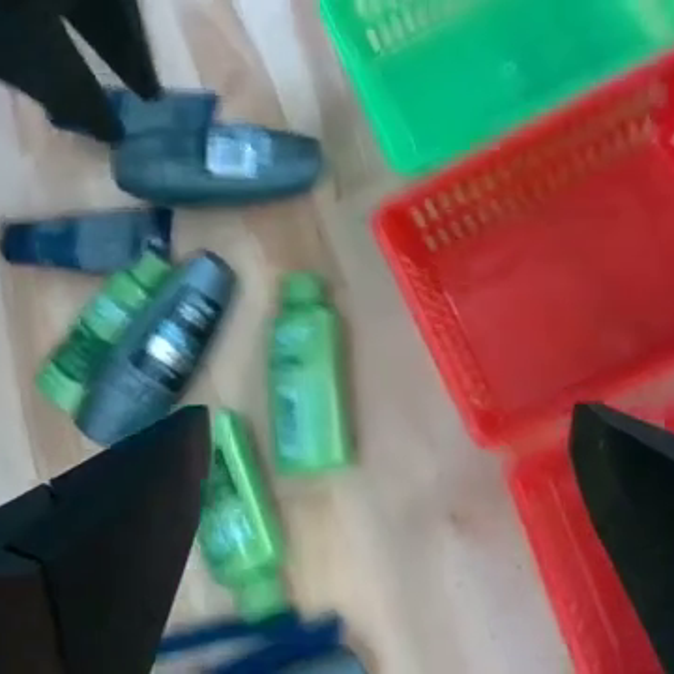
Q1. I need the 3D location of the green bottle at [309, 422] in the camera's coordinate frame (x right, y up, z forward). What is it in millimeters?
A1. (-17, -41, 286)

